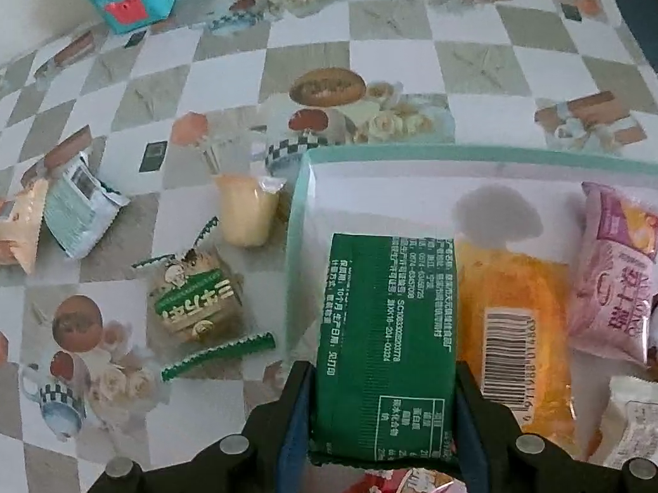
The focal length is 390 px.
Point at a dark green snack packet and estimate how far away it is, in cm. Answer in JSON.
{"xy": [387, 335], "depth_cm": 11.0}
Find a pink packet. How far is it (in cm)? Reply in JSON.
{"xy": [612, 289], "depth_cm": 17.8}
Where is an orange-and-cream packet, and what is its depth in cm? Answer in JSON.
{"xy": [510, 329], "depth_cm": 16.0}
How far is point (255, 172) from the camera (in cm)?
23.6
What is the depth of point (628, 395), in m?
0.17
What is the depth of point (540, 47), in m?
0.27
